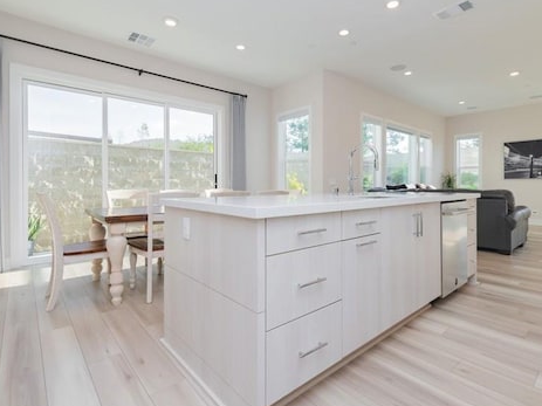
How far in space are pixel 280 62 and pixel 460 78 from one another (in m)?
3.47

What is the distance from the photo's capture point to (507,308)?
2.18 m

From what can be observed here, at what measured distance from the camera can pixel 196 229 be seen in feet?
4.86

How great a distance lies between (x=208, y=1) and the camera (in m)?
2.93

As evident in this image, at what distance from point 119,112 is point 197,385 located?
401cm

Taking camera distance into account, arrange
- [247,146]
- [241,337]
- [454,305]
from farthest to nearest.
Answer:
[247,146] > [454,305] > [241,337]

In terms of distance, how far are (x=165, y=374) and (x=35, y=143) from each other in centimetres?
364

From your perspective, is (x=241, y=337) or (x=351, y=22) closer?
(x=241, y=337)

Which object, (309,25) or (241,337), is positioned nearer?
(241,337)

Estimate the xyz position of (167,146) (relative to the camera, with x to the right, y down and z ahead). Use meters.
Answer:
(-1.65, -0.94, 4.68)

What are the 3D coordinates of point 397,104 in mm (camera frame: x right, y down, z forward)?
(2962, -2304, 6232)

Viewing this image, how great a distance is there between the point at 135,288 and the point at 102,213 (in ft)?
2.60

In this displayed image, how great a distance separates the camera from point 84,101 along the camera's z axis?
399 cm

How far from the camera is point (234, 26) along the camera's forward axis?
11.1 ft

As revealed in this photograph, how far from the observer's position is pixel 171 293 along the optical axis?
1.74 metres

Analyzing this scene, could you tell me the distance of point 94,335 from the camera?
6.54ft

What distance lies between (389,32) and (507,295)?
324cm

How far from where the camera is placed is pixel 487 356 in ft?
5.21

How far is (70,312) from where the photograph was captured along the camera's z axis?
7.70ft

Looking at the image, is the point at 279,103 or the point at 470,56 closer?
the point at 470,56

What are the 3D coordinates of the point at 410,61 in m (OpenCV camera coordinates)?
(2.26, -2.30, 4.27)

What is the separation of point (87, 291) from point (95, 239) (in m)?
0.63

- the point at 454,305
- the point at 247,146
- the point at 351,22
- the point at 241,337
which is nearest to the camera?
the point at 241,337
